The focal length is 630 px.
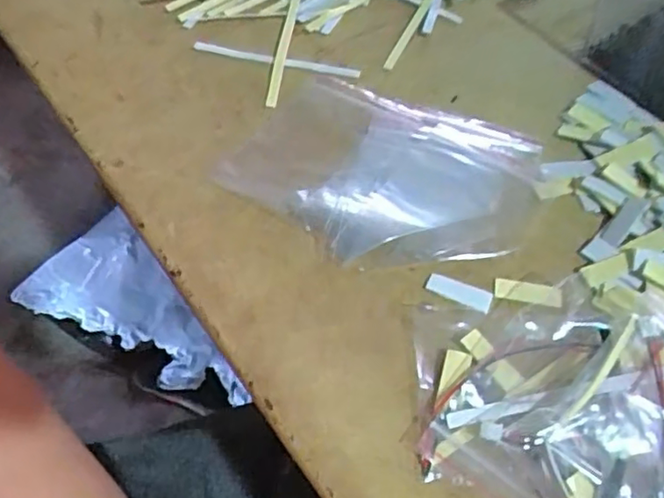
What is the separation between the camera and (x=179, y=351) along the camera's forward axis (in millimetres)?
1042

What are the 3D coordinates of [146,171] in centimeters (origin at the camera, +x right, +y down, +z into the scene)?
(-9.3, -3.9, 31.6)

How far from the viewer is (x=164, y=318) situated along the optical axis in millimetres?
1071

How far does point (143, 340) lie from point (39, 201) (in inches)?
17.59

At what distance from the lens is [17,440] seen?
29.6 cm

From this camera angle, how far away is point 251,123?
34.0 cm

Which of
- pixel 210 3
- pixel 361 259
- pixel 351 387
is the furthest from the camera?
pixel 210 3

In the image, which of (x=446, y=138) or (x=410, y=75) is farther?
(x=410, y=75)

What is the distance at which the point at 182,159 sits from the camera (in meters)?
0.320

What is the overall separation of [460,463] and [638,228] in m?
0.136

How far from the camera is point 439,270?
278 millimetres

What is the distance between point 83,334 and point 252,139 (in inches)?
33.24

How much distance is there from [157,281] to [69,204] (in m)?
0.330

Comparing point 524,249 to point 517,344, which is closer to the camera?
point 517,344

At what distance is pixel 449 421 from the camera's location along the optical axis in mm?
231

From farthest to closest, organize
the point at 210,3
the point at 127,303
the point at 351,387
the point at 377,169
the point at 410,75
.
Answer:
the point at 127,303, the point at 210,3, the point at 410,75, the point at 377,169, the point at 351,387

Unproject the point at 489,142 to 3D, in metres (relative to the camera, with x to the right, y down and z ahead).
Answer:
(0.080, -0.054, 0.320)

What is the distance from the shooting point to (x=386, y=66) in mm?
366

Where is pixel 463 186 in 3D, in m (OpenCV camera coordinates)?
(0.063, -0.030, 0.302)

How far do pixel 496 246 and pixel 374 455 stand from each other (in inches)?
4.36

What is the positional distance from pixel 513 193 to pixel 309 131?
10.9cm

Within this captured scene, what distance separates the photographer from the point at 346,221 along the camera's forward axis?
0.946ft

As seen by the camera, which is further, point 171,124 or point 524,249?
point 171,124
